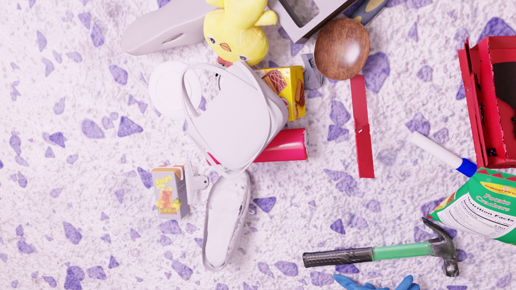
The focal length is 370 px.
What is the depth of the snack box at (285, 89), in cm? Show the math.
Edges: (288, 66), (288, 121)
True size ≈ 11.1 cm
Size in pixels = 121 − 66 = 55 px
Depth = focal length × true size ÷ size in pixels = 370 × 11.1 ÷ 55 = 74.7 cm
